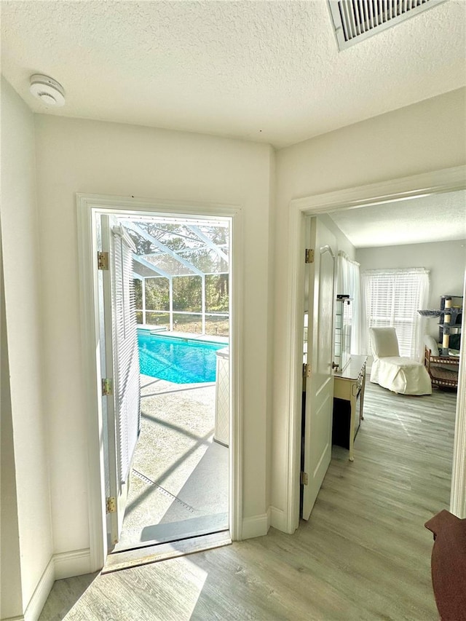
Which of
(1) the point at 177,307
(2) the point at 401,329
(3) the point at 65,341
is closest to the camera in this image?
(3) the point at 65,341

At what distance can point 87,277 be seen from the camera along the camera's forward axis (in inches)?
53.9

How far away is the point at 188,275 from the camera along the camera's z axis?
8203 mm

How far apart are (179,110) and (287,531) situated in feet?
8.54

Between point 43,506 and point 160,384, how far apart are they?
353 cm

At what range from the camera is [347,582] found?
1.40 m

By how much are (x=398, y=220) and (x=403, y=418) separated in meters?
2.62

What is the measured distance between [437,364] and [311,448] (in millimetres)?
3974

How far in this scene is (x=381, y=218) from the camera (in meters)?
3.13

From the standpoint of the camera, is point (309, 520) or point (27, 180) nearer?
point (27, 180)

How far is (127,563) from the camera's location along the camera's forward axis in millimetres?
1511

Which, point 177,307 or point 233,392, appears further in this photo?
point 177,307

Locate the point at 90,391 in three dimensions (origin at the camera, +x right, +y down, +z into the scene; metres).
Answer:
(-0.80, 0.45, 1.42)

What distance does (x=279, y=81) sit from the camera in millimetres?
1079

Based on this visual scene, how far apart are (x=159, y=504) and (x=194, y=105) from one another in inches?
106

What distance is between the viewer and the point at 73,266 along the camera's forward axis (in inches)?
53.6

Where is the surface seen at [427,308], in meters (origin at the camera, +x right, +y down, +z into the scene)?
(3.69, -0.04, 4.79)

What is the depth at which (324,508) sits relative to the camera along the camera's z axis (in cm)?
192

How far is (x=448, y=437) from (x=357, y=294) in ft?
9.43

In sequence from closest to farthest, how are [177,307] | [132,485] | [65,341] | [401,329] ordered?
[65,341]
[132,485]
[401,329]
[177,307]

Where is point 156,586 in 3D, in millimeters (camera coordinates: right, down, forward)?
(-422, 1515, 1387)

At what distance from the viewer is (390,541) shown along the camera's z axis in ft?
5.45
